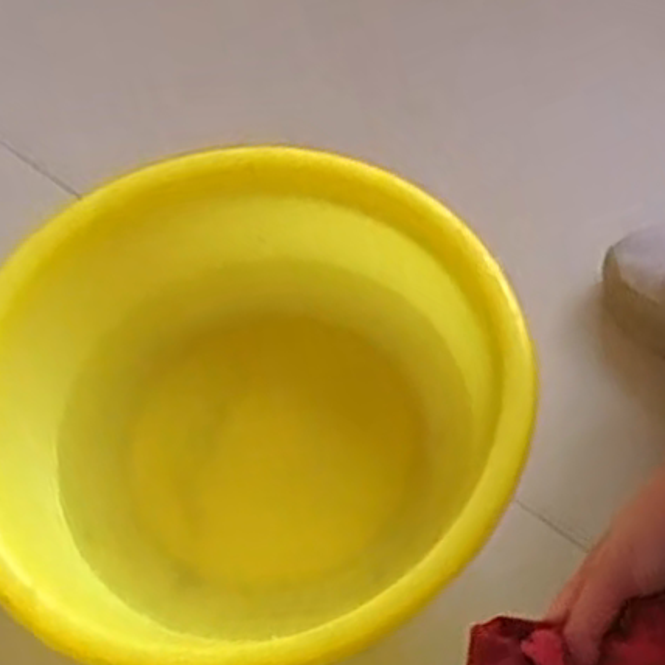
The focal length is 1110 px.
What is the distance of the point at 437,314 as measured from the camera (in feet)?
2.38

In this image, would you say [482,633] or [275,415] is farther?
[275,415]

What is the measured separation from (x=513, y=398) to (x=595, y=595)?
0.551 ft

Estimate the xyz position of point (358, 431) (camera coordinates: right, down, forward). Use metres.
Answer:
(0.017, 0.065, 0.733)

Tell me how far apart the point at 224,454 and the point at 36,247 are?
0.545 ft

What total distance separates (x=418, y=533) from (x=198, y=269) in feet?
0.73

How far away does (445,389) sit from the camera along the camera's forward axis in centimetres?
72.3

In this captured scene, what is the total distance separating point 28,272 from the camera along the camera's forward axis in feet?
2.33

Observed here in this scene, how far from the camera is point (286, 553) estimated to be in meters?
0.70

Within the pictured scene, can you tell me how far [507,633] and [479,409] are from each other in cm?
22.3

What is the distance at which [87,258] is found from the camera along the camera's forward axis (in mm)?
730

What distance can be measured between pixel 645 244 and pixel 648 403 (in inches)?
4.27

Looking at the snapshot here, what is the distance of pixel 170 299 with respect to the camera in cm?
75.2

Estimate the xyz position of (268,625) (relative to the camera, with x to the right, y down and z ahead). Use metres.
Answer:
(-0.039, 0.179, 0.678)

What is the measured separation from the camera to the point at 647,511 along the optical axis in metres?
0.46

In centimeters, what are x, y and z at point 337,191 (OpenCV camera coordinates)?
(0.6, -8.7, 72.4)

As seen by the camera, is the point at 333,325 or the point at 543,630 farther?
the point at 333,325

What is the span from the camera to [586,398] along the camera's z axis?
756 mm

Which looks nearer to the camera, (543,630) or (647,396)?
(543,630)

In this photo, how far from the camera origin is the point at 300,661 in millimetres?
568

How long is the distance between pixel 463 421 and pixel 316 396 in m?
0.10
